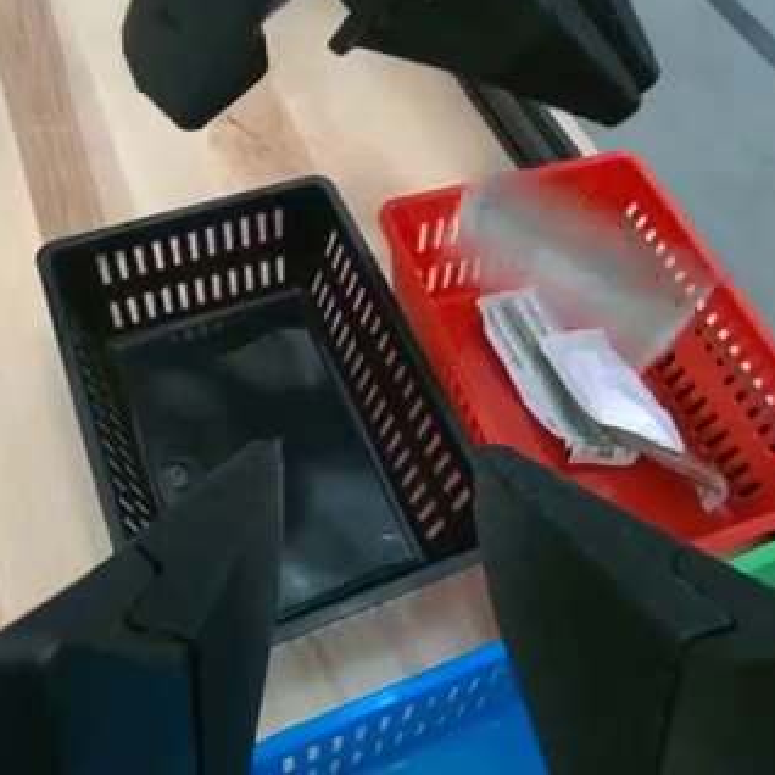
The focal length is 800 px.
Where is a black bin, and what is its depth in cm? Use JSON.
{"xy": [232, 386], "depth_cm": 31.4}
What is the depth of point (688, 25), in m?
1.832
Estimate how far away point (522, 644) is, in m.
0.089
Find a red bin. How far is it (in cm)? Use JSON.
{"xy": [744, 386], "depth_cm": 28.5}
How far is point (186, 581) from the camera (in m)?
0.067
